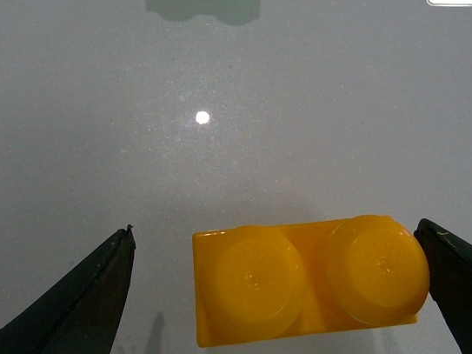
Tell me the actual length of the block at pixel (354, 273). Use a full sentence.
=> The longest side of the block at pixel (354, 273) is approximately 5.7 cm.
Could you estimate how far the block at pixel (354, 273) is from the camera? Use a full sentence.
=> Judging by eye, the block at pixel (354, 273) is 8.2 cm from the camera.
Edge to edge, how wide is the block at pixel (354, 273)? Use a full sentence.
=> From the image, the width of the block at pixel (354, 273) is estimated at 2.8 cm.
